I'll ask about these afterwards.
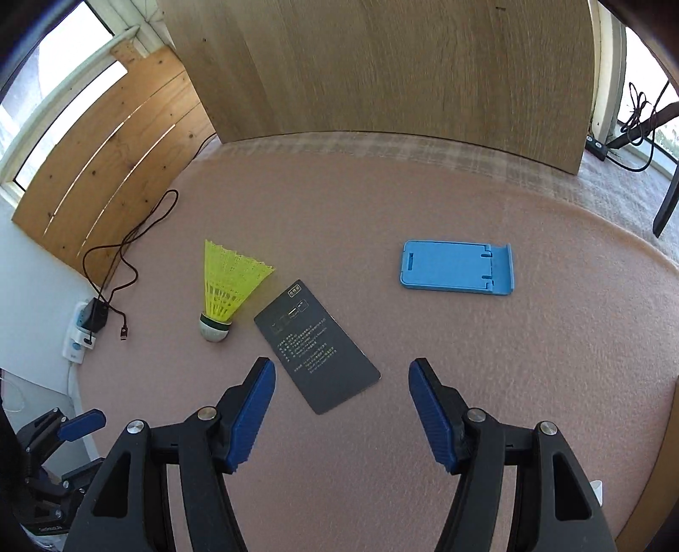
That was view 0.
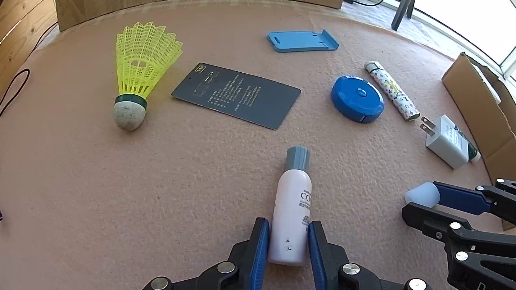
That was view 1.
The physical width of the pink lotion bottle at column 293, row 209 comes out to 2.0 centimeters.
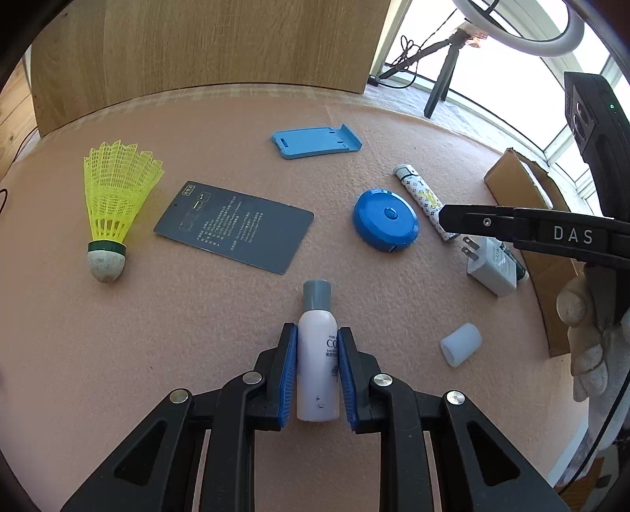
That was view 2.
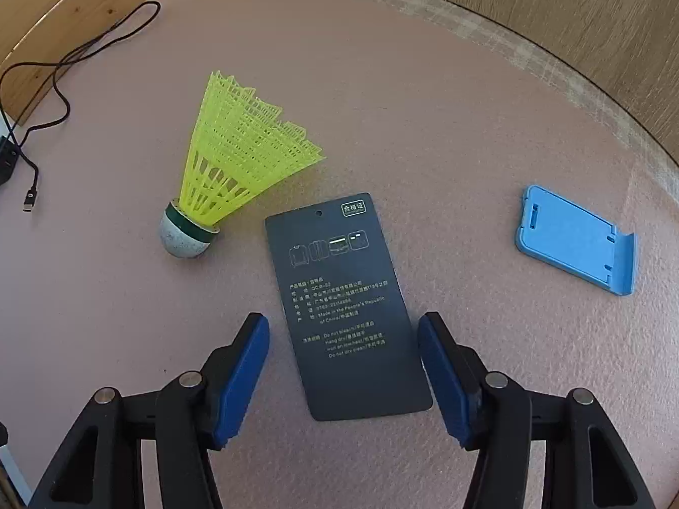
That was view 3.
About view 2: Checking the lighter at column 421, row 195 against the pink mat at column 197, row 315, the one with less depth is the pink mat.
